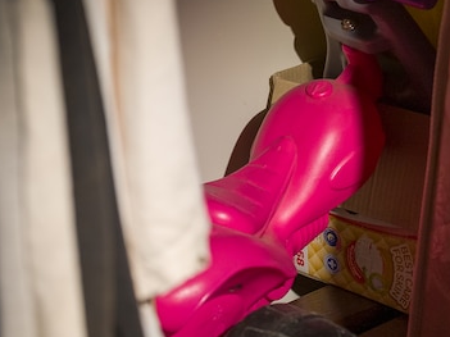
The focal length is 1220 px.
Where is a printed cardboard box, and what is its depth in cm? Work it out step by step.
Location: (363, 259)
Edges: (308, 244), (413, 274)
Span in pixels = sqrt((413 - 308)^2 + (274 - 244)^2) = 109 px
Real span ≈ 13.4 cm
Depth = focal length * real span / span in pixels = 1220 * 13.4 / 109 = 150.0 cm
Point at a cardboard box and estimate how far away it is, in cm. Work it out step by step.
Location: (372, 213)
Edges: (375, 300), (380, 105)
Span in pixels = sqrt((380 - 375)^2 + (300 - 105)^2) = 195 px
Real span ≈ 23.5 cm
Depth = focal length * real span / span in pixels = 1220 * 23.5 / 195 = 147.0 cm
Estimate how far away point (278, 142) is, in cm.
141.4
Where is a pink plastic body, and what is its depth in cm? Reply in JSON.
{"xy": [277, 201], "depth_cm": 138.1}
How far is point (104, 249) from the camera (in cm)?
99.6
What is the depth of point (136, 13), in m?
0.995
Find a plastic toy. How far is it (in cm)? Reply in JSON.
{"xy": [275, 213], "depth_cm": 137.7}
